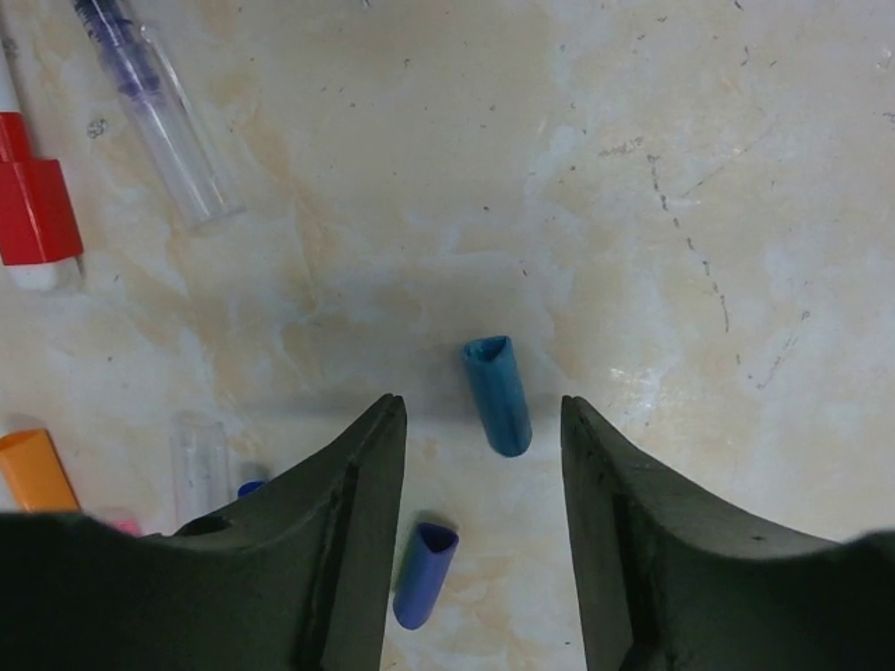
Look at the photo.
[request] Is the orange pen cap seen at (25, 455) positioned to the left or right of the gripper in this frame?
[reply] left
